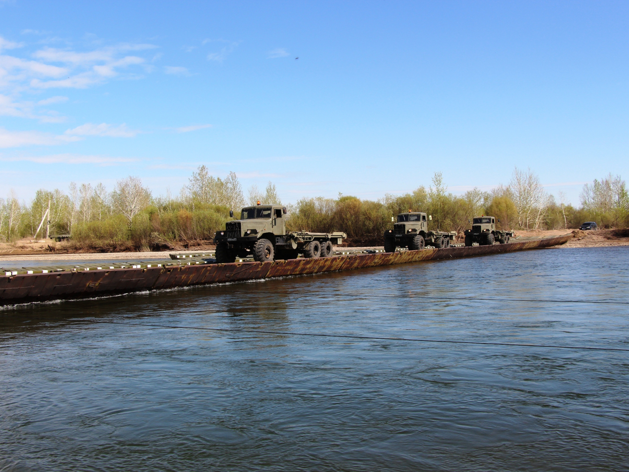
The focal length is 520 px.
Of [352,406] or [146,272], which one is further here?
[146,272]

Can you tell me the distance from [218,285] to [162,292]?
215cm

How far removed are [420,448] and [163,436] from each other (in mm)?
1938

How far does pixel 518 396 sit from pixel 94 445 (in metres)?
3.65

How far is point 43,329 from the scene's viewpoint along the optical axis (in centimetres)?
903

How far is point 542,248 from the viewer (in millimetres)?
40914

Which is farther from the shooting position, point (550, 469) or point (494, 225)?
point (494, 225)

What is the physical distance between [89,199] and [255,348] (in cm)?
7642

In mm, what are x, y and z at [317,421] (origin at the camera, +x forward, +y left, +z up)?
(4282, -23, -1515)

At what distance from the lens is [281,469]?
344 cm

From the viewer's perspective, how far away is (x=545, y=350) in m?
6.77

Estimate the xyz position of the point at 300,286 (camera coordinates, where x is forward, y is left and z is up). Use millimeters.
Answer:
(16604, 453, -1590)

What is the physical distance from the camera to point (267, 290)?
15.3 meters

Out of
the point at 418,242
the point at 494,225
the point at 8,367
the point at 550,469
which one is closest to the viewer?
the point at 550,469

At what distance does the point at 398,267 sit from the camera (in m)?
24.2

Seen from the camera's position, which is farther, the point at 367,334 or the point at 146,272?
the point at 146,272

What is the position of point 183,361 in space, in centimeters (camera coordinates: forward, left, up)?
(644, 162, -155)

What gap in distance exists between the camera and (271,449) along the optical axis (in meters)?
3.74

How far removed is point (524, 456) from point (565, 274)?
666 inches

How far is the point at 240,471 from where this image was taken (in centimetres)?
341

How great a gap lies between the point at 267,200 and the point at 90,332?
51169 millimetres

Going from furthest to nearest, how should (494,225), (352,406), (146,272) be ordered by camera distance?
(494,225) > (146,272) > (352,406)

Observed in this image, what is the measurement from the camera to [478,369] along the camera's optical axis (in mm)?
5831
